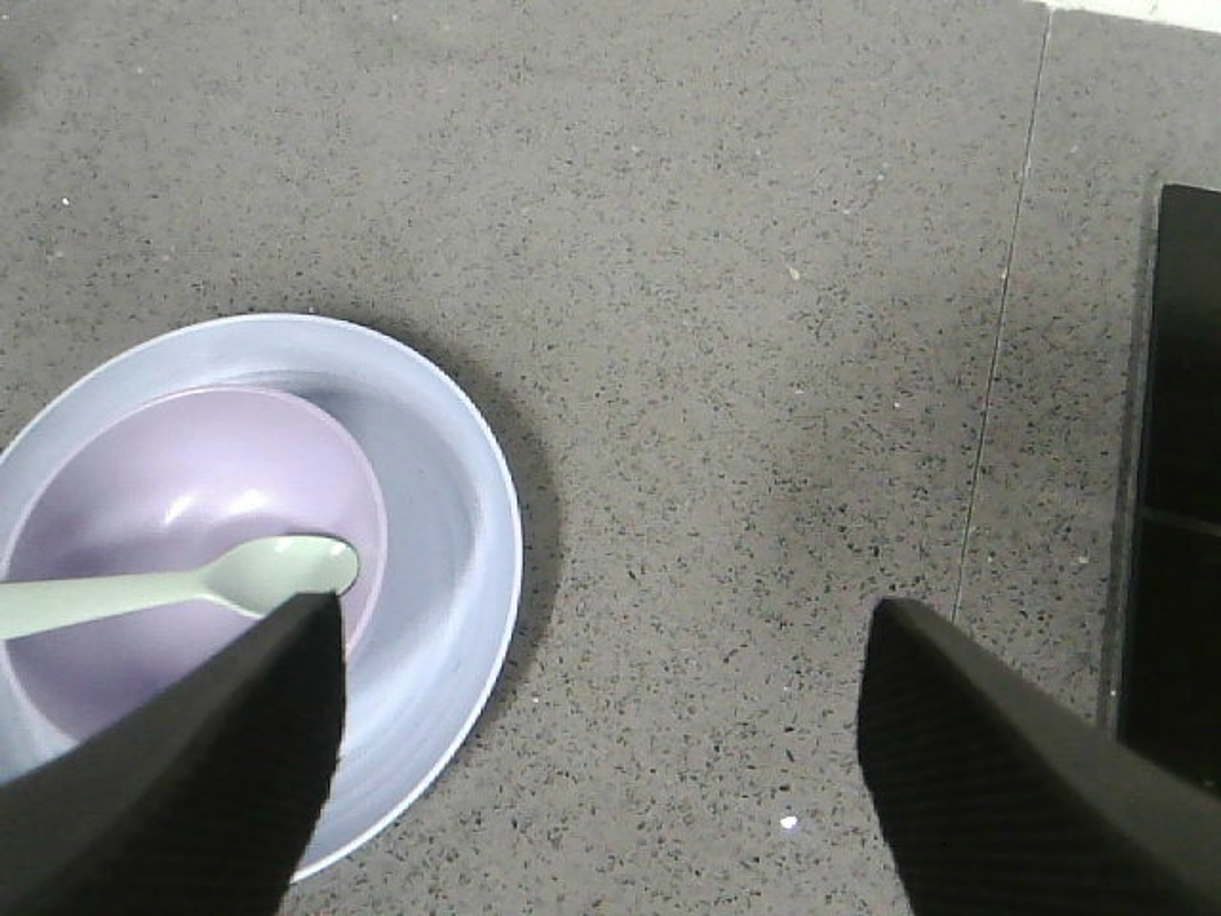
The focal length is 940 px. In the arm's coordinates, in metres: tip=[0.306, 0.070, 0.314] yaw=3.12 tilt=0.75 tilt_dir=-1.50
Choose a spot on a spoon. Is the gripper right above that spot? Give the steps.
Spoon: at (260, 573)
Spot straight below the gripper: (654, 757)
Error right in the image ≈ -0.148 m
Error up in the image ≈ 0.064 m
Image right, in the arm's axes = (cos(yaw), sin(yaw)) = (cos(3.12), sin(3.12)) = (-1.000, 0.022)
Image up, in the arm's axes = (-sin(yaw), cos(yaw)) = (-0.022, -1.000)
Move = error right × image right + error up × image up = -0.148 × (-1.000, 0.022) + 0.064 × (-0.022, -1.000) = (0.147, -0.067) m
Goal = tip + move = (0.306, 0.070) + (0.147, -0.067) = (0.453, 0.003) m
Distance to move = √(0.147² + (-0.067)²) = 0.162 m
Lined up (within 0.02 m)? 0.162 ≥ 0.02, so no
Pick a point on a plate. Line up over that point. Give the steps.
Plate: at (426, 663)
Spot straight below the gripper: (654, 757)
Error right in the image ≈ -0.086 m
Error up in the image ≈ 0.033 m
Image right, in the arm's axes = (cos(yaw), sin(yaw)) = (cos(3.12), sin(3.12)) = (-1.000, 0.022)
Image up, in the arm's axes = (-sin(yaw), cos(yaw)) = (-0.022, -1.000)
Move = error right × image right + error up × image up = -0.086 × (-1.000, 0.022) + 0.033 × (-0.022, -1.000) = (0.085, -0.035) m
Goal = tip + move = (0.306, 0.070) + (0.085, -0.035) = (0.391, 0.035) m
Distance to move = √(0.085² + (-0.035)²) = 0.092 m
Lined up to begin with (within 0.02 m)? 0.092 ≥ 0.02, so no
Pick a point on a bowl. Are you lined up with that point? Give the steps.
Bowl: at (201, 472)
Spot straight below the gripper: (654, 757)
Error right in the image ≈ -0.180 m
Error up in the image ≈ 0.106 m
Image right, in the arm's axes = (cos(yaw), sin(yaw)) = (cos(3.12), sin(3.12)) = (-1.000, 0.022)
Image up, in the arm's axes = (-sin(yaw), cos(yaw)) = (-0.022, -1.000)
Move = error right × image right + error up × image up = -0.180 × (-1.000, 0.022) + 0.106 × (-0.022, -1.000) = (0.178, -0.110) m
Goal = tip + move = (0.306, 0.070) + (0.178, -0.110) = (0.484, -0.040) m
Distance to move = √(0.178² + (-0.110)²) = 0.209 m
Lined up (within 0.02 m)? 0.209 ≥ 0.02, so no
